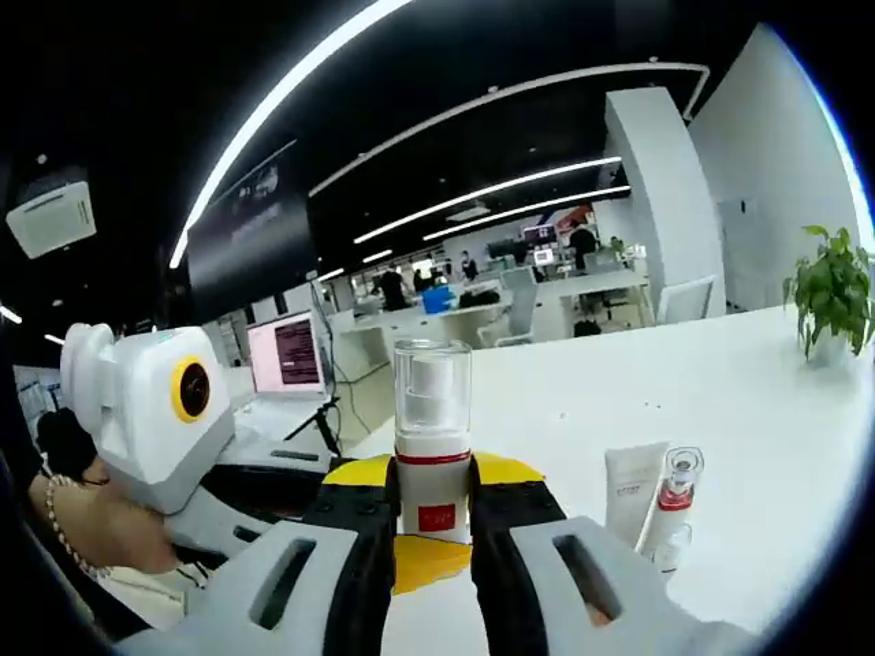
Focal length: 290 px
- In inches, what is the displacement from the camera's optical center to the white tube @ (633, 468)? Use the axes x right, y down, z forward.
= (6.8, 4.7, 7.2)
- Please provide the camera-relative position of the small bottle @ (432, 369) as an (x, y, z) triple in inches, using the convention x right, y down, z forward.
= (0.0, 0.5, 3.7)
